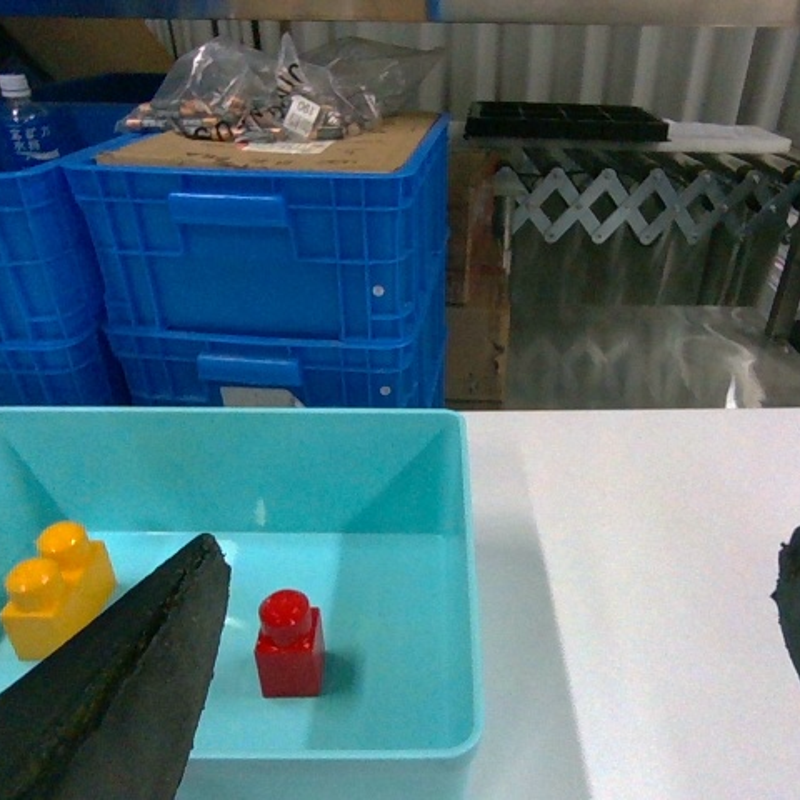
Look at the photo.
How far sideways must you move the gripper to be aligned with the red block @ (290, 644)? Answer: 0.09 metres left
Up or down, going by the wrist camera, to point the end effector at the red block @ (290, 644)? Answer: down
